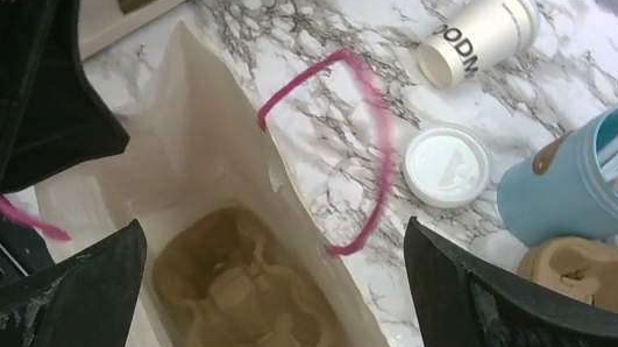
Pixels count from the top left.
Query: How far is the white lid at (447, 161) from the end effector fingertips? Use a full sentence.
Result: From the fingertips, the distance to the white lid at (447, 161) comes to 39.4 centimetres.
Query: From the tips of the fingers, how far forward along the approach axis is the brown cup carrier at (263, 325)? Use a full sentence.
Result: Along the tool axis, the brown cup carrier at (263, 325) sits beyond the tool tip by 6.6 centimetres.
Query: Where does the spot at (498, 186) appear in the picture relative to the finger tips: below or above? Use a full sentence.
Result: In the picture, the spot at (498, 186) is above the finger tips.
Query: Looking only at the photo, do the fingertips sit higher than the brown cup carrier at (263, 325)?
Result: Yes.
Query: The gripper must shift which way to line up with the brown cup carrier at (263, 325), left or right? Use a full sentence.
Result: Relative to the end effector, the brown cup carrier at (263, 325) falls on the left.
